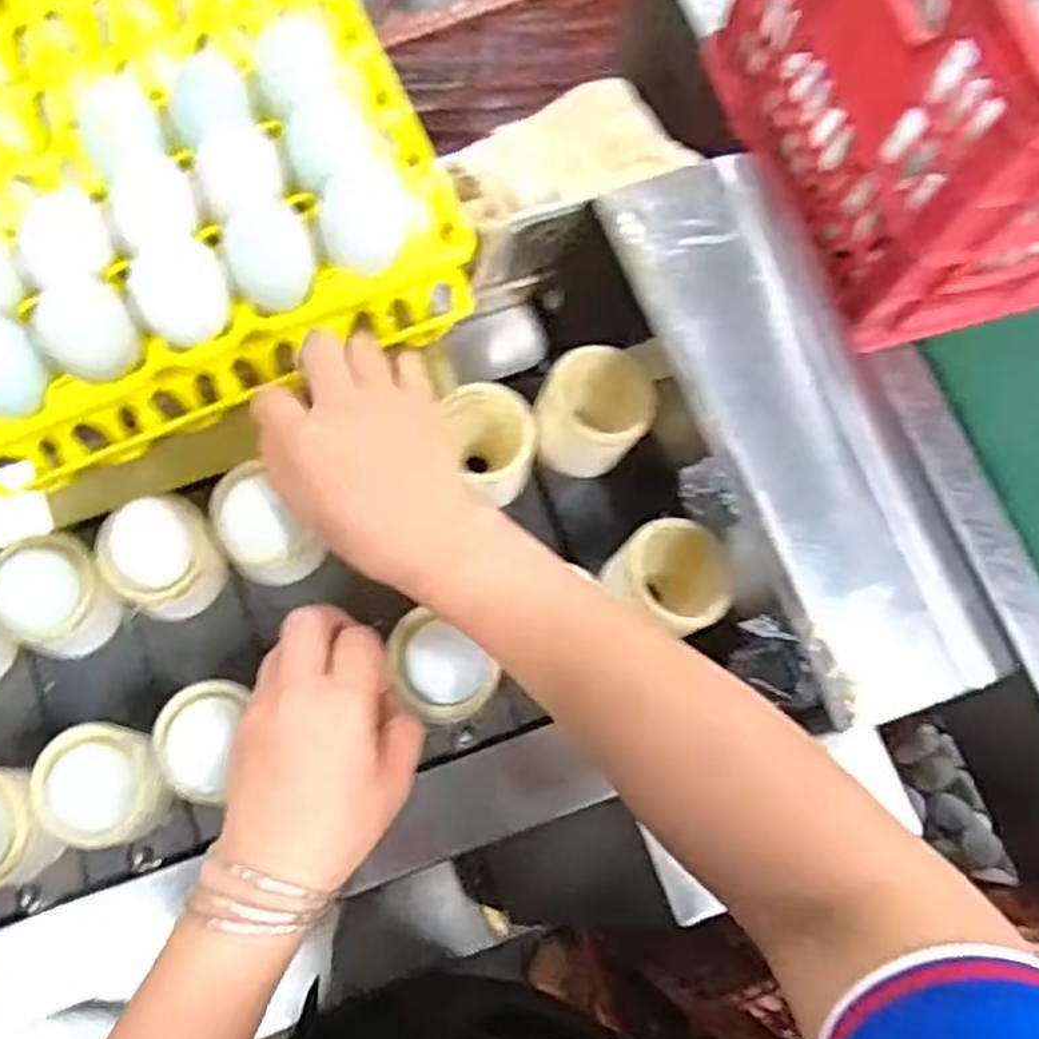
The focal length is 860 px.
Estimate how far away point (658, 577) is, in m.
0.449
